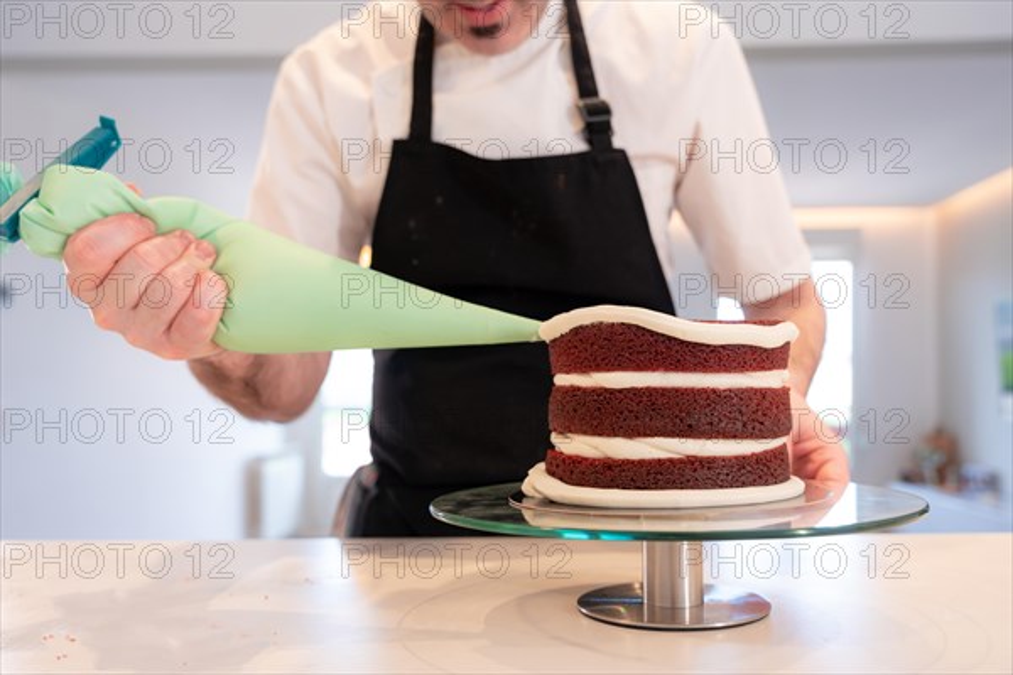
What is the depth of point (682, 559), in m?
0.78
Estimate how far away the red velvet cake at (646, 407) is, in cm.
84.5
